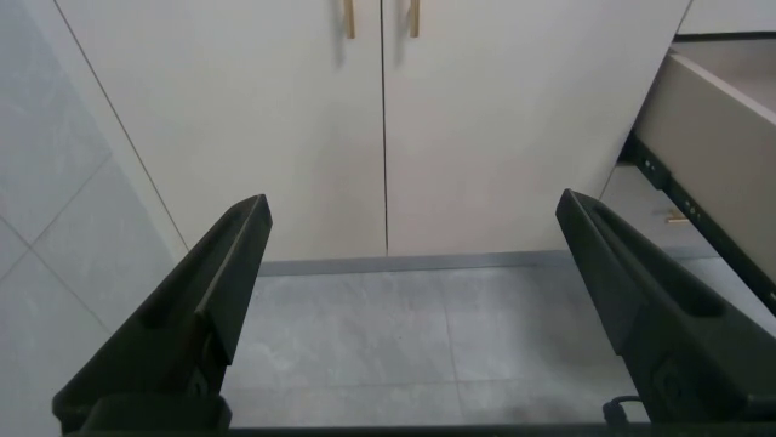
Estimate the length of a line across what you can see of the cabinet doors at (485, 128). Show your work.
Actual span ≈ 41.4 cm
Opposite edges: (386, 128), (629, 128)
Apparent span = 629 - 386 = 243 px
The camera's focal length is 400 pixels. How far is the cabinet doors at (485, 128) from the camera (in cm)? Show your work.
Depth = focal length · actual span / apparent span = 400 · 41.4 / 243 = 68.1 cm
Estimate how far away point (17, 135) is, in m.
0.461
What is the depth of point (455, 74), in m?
0.584
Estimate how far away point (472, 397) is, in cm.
78.3
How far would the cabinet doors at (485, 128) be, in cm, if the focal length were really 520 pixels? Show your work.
Depth = focal length · actual span / apparent span = 520 · 41.4 / 243 = 88.6 cm
